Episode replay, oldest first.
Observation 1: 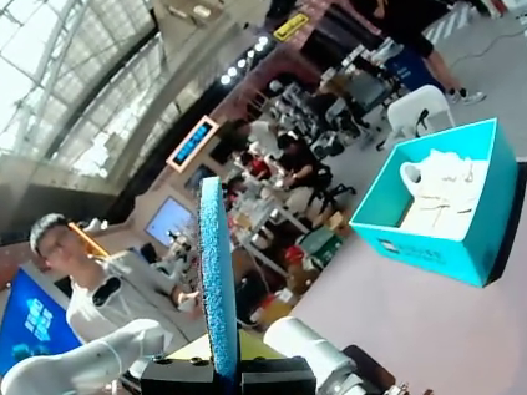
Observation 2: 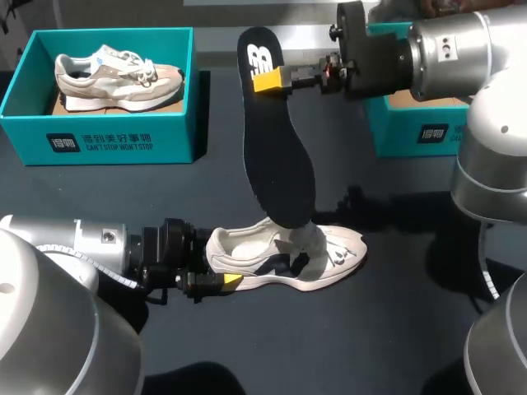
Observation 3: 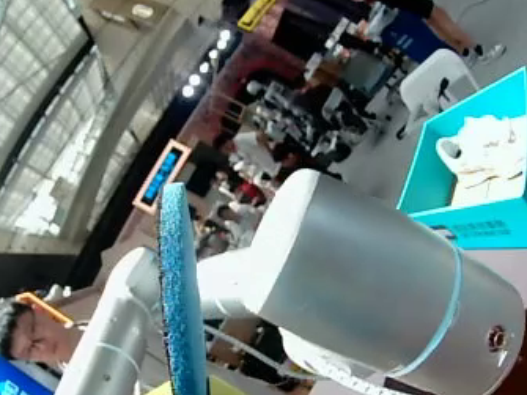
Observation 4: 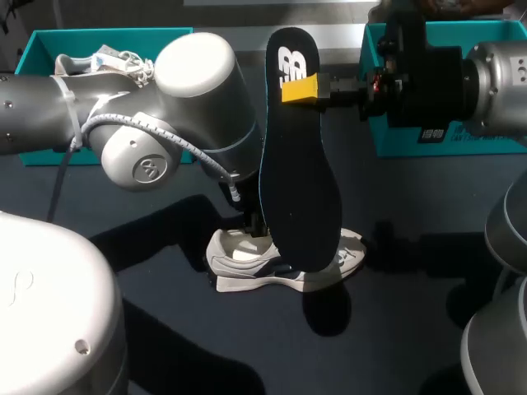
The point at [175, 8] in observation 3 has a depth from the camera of 5.52 meters.
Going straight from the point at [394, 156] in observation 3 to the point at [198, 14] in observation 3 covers 4.71 meters.
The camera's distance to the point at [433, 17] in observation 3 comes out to 2.13 meters.
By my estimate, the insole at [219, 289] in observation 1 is 0.08 meters from the camera.
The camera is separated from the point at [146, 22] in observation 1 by 4.66 meters.
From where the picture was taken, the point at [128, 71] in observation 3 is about 5.82 meters away.
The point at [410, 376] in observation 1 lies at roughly 0.33 meters from the camera.
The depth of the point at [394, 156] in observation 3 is 3.16 meters.
